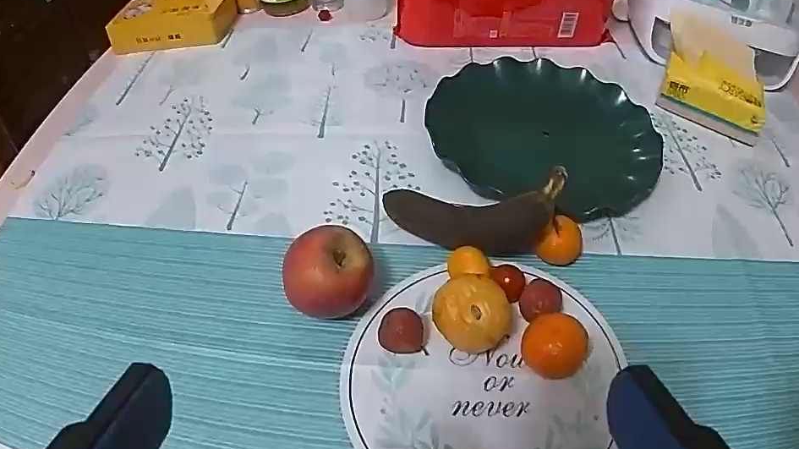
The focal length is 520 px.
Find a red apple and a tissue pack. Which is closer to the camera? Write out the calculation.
Red apple: at (328, 271), depth ≈ 34.9 cm
Tissue pack: at (713, 81), depth ≈ 50.0 cm
Comparison: 34.9 < 50.0
Answer: red apple
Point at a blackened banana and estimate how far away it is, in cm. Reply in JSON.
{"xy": [472, 221], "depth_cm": 38.8}
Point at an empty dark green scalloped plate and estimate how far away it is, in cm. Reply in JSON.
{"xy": [544, 136], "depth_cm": 51.1}
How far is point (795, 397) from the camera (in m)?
0.306
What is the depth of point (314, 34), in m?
0.683
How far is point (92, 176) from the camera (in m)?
0.503
